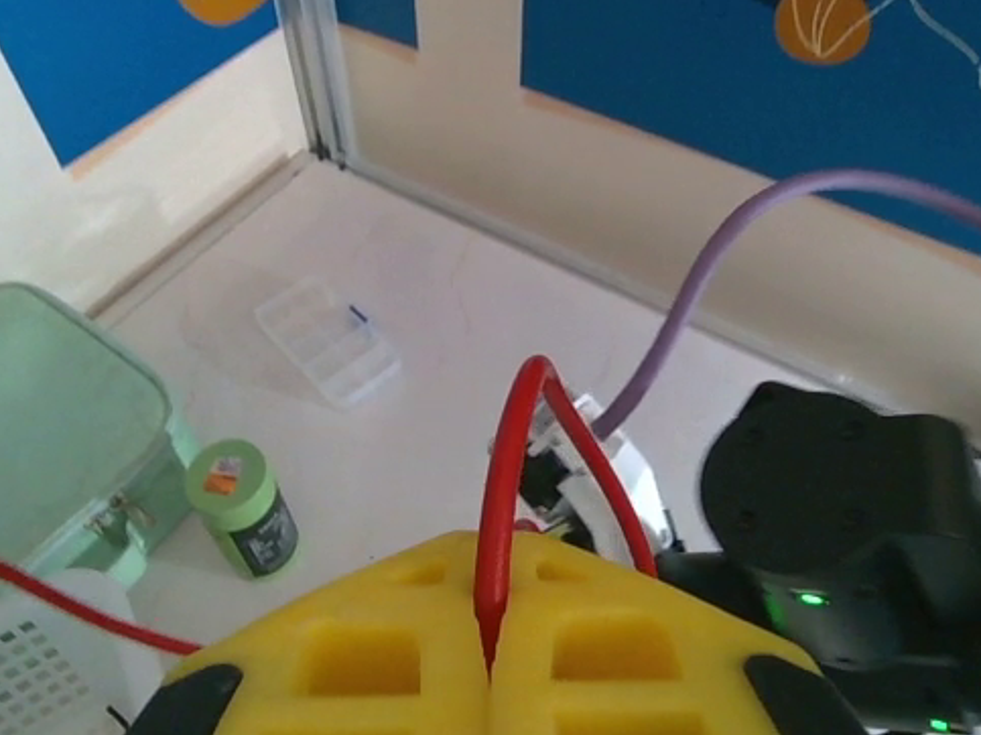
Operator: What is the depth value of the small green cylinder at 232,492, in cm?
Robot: The camera is 46.7cm from the small green cylinder at 232,492.
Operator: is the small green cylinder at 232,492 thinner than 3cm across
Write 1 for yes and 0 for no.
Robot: 0
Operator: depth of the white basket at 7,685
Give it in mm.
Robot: About 446mm.
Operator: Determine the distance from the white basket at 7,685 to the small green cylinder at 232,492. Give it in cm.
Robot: 16.2cm or so.
